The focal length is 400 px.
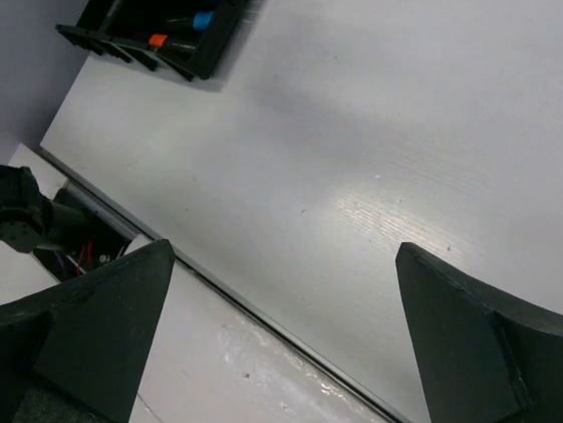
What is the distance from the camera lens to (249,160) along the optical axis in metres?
0.46

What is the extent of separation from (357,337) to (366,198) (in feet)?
0.41

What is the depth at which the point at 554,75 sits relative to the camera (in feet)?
1.03

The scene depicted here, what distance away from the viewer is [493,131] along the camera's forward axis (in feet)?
1.08

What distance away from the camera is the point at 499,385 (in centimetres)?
7.3

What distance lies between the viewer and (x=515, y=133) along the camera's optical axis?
1.049 ft

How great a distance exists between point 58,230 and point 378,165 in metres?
0.41

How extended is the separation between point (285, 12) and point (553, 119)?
0.34m

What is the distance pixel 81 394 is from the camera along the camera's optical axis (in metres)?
0.09

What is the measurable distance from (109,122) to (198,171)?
0.23 metres

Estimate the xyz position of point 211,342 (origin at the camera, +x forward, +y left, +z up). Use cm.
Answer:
(41.6, 7.3, -13.5)

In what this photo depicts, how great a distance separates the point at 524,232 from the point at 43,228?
0.51 metres

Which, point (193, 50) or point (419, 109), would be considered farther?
point (193, 50)

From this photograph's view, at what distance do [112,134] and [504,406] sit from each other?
0.63 meters

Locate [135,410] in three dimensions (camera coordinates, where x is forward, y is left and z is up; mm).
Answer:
(446, 161, -220)

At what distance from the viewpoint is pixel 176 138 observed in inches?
20.95

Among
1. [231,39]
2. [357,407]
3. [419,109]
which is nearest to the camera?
[357,407]

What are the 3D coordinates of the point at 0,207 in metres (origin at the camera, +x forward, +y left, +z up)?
(0.437, 0.306, 0.005)

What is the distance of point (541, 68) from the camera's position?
0.32m

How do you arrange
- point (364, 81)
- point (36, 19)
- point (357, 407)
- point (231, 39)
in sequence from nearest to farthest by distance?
point (357, 407) < point (364, 81) < point (231, 39) < point (36, 19)

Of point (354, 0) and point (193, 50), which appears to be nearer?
point (354, 0)

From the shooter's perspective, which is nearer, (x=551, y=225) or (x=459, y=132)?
(x=551, y=225)

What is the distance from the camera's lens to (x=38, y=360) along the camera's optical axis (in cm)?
7.8
